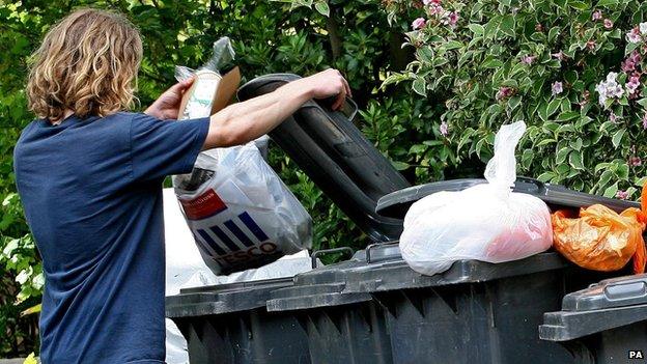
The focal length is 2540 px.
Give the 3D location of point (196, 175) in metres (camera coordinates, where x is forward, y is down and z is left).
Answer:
(9.19, -0.02, 0.46)

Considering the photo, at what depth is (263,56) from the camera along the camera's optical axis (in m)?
14.1

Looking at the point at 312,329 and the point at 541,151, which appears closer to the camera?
the point at 312,329

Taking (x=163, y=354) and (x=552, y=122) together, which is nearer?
(x=163, y=354)

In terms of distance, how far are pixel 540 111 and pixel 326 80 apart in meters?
3.06

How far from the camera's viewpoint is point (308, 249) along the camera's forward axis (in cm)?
1041

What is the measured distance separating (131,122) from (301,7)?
6.99 meters

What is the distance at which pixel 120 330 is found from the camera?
23.6 ft

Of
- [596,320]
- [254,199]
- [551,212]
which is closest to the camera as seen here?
[596,320]

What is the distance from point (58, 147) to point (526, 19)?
3.88 meters

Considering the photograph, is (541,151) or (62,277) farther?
(541,151)

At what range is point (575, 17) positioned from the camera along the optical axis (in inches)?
411

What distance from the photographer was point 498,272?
7.11 metres

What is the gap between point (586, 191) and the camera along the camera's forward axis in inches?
419

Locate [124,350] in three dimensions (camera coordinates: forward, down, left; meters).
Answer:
(7.15, 0.47, 0.56)

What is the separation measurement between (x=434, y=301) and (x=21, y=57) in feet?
26.8

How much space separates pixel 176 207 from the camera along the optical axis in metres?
13.4

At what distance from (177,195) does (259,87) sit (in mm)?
861

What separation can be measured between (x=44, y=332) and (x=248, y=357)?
196 cm

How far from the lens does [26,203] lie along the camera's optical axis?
758 cm

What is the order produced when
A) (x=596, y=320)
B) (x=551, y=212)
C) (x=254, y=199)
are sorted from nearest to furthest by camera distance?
(x=596, y=320)
(x=551, y=212)
(x=254, y=199)

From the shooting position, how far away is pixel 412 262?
7.30 meters

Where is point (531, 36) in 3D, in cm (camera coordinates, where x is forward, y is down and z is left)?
(1080, -62, -88)
